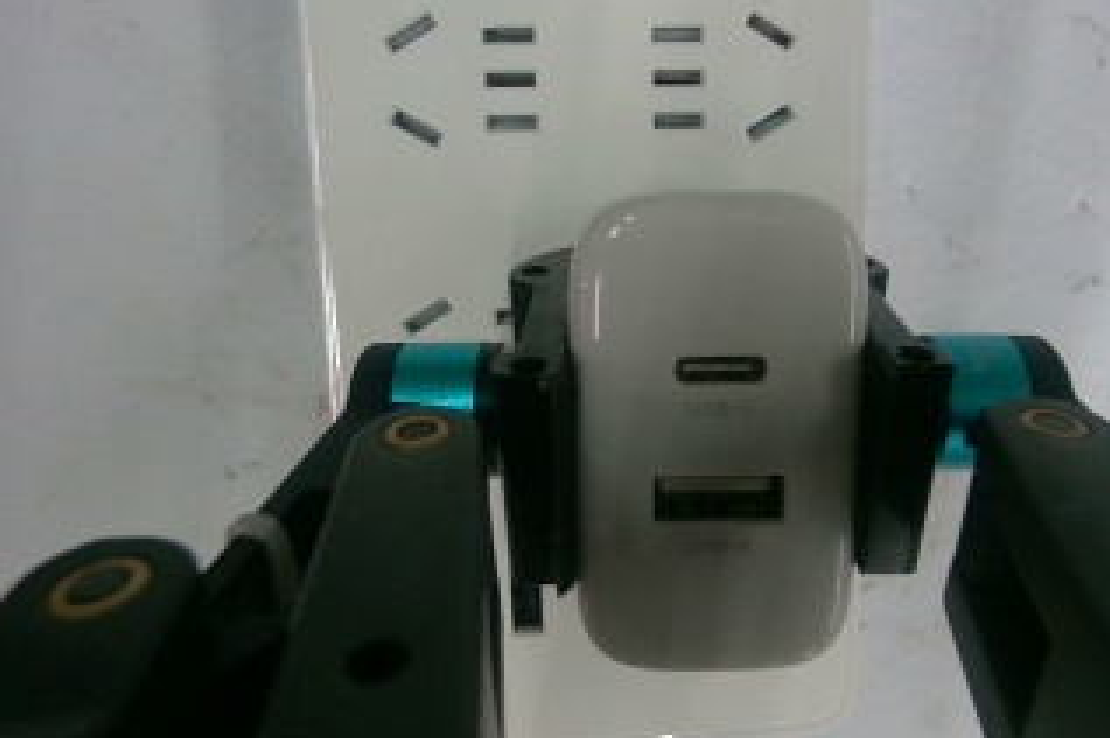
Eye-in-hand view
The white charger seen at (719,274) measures 3 cm across.
